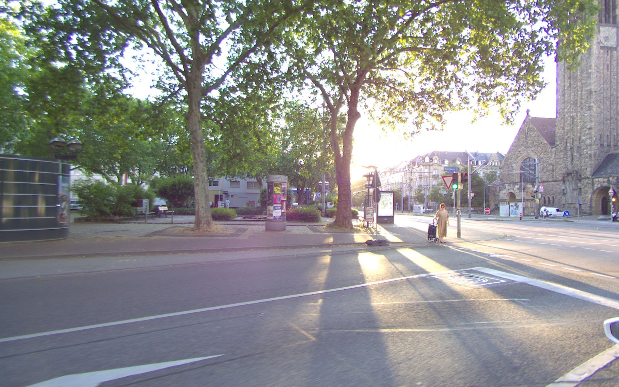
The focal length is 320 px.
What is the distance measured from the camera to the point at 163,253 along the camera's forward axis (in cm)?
964

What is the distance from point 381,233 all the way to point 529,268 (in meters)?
8.35

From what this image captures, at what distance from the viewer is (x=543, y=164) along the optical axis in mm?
63942

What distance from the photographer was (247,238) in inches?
481

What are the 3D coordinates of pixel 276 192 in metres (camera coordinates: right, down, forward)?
(-1.80, -0.16, 16.37)

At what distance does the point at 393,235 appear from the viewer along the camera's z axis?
47.2 ft

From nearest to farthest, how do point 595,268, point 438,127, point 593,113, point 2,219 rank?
point 595,268 < point 2,219 < point 438,127 < point 593,113

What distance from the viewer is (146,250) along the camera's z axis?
1002 centimetres

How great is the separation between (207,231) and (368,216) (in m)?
10.2

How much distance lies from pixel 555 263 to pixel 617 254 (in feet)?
10.7

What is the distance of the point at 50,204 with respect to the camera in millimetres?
10899

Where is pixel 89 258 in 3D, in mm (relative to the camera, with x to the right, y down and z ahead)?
(-6180, 1664, 8816)

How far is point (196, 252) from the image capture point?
9.75 metres

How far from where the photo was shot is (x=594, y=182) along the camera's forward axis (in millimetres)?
53496

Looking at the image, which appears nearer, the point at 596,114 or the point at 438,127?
the point at 438,127

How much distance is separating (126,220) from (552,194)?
7186 cm

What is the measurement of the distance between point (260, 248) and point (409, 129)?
53.6 feet

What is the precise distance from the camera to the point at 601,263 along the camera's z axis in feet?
25.5

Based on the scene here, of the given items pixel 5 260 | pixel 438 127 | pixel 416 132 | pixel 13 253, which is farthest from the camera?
pixel 416 132

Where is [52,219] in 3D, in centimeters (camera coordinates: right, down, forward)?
(-898, 77, 1100)

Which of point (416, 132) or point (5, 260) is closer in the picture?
point (5, 260)

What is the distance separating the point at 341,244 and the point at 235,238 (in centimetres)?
412

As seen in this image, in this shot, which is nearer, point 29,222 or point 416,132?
point 29,222
